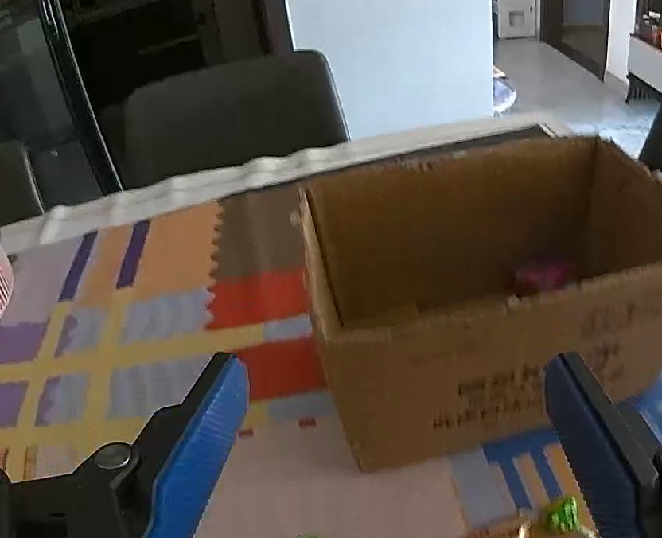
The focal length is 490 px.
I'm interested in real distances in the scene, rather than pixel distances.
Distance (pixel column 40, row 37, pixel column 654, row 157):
1.77 meters
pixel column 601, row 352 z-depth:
0.26 meters
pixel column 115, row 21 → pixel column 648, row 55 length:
3.32 meters
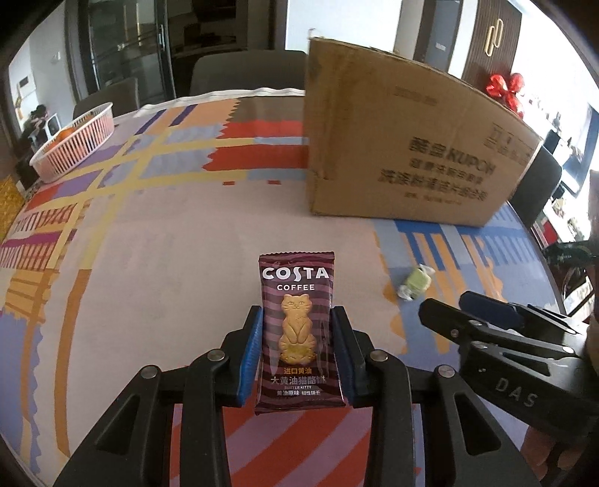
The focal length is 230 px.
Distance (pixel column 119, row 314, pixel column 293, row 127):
0.35 meters
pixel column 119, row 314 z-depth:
0.14 meters
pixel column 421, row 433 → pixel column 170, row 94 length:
1.79 meters
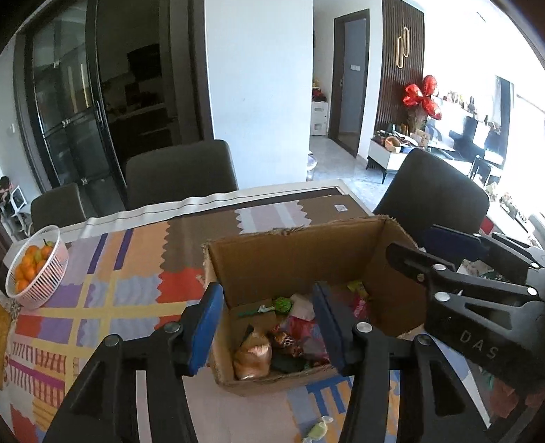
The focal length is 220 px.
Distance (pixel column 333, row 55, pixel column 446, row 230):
3.59 meters
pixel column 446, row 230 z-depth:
0.13 meters
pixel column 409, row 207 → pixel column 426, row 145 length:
2.14 meters
